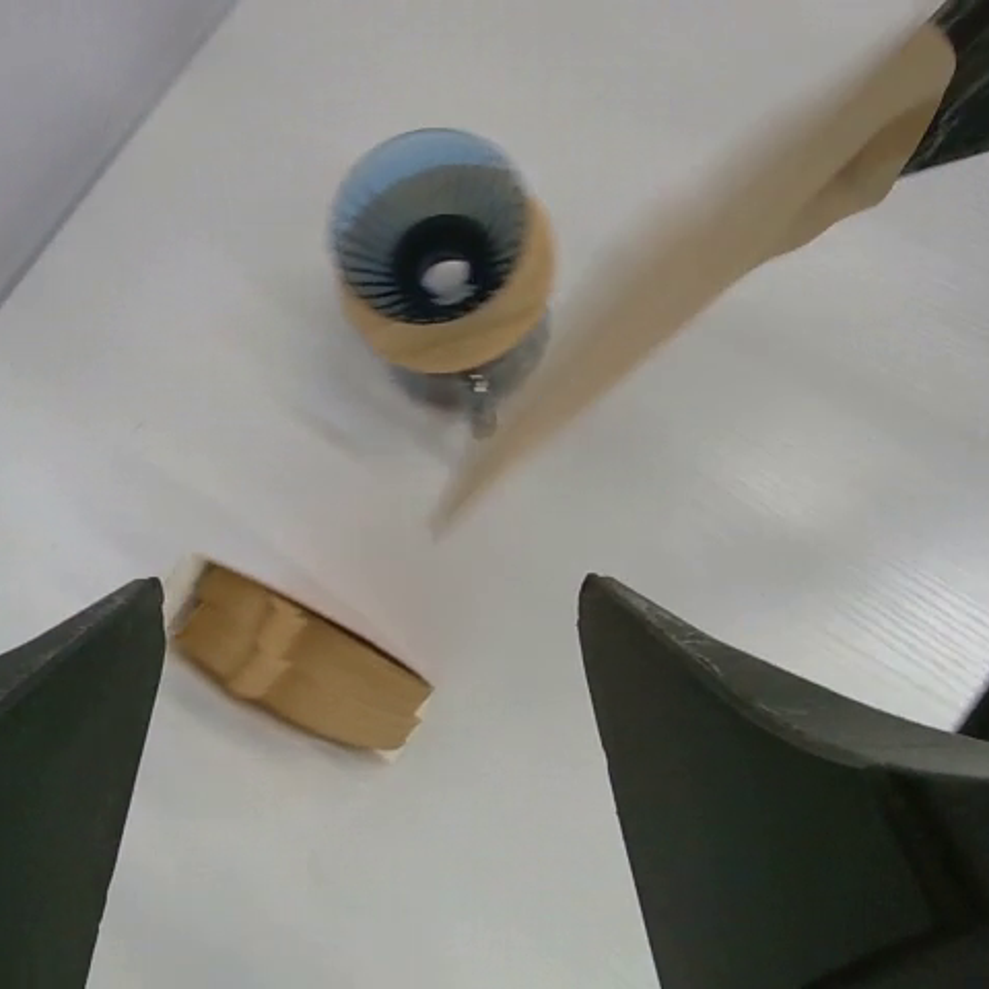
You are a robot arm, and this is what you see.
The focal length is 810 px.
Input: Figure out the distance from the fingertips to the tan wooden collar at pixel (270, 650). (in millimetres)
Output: 276 mm.
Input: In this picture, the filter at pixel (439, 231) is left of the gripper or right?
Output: Right.
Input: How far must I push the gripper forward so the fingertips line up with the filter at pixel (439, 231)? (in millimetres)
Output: 320 mm.
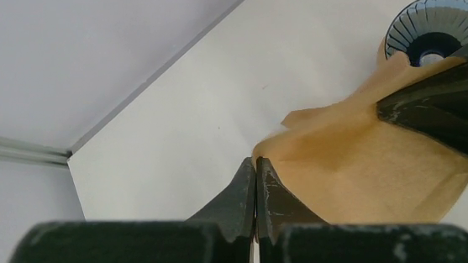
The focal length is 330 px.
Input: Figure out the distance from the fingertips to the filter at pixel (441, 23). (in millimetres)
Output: 297 mm.
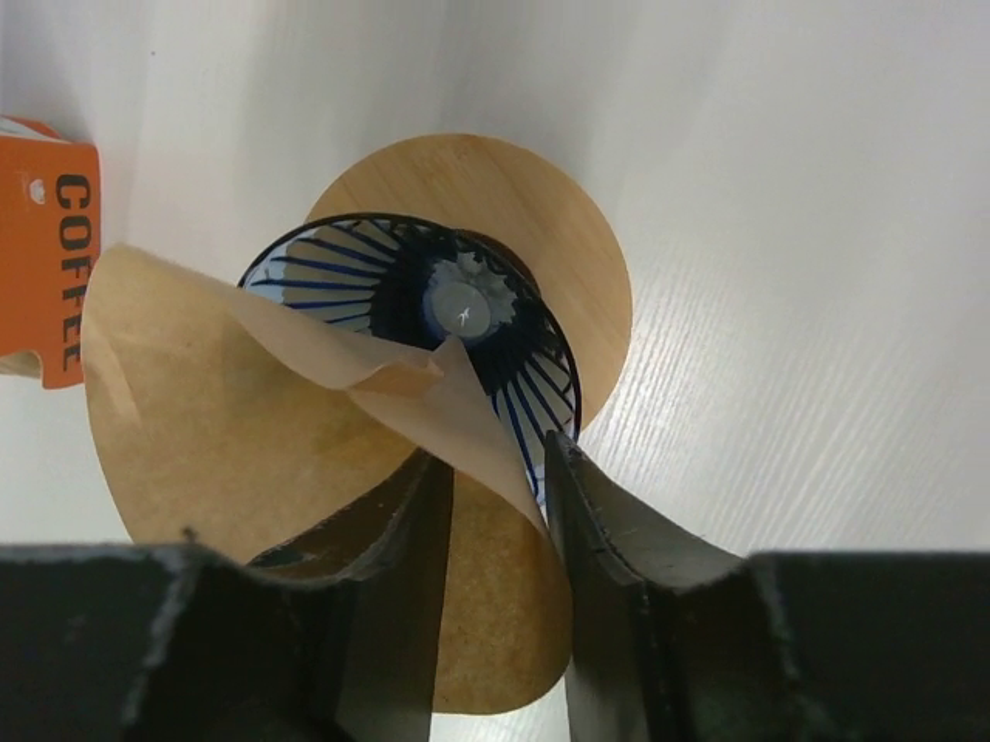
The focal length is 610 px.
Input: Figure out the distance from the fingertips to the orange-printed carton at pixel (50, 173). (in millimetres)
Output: 270 mm.
